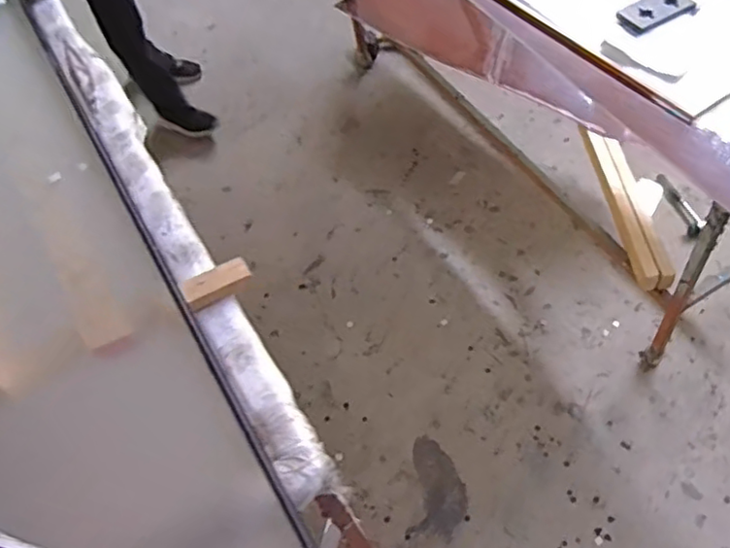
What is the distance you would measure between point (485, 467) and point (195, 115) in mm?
1898

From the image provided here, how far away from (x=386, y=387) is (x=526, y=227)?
780 mm

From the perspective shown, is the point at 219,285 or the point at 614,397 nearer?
the point at 219,285

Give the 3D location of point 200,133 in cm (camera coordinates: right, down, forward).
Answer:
(-62.5, -54.8, 268.3)

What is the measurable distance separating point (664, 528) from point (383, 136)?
5.973 feet

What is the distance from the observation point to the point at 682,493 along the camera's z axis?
1.46m

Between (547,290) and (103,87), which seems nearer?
(103,87)

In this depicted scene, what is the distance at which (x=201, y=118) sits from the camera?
2727mm

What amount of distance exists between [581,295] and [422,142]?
95.0 cm

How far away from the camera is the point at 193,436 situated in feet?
3.17

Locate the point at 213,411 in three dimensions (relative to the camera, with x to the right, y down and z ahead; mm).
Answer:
(-222, 212, 971)

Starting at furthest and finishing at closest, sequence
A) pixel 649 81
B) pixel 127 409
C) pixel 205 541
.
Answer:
pixel 649 81, pixel 127 409, pixel 205 541

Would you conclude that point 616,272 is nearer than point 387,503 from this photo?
No

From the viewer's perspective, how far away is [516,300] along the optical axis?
1936 mm

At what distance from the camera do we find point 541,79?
6.247 ft

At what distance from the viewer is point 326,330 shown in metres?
1.99

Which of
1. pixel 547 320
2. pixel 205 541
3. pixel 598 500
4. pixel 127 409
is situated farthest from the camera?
pixel 547 320

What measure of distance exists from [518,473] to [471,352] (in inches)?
16.52

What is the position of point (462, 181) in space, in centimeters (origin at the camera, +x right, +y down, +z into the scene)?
(38.4, -35.1, 233.7)

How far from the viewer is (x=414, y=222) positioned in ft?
7.34

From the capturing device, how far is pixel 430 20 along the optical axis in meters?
2.36

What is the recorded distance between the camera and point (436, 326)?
1.93m

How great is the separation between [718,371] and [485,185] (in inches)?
42.38
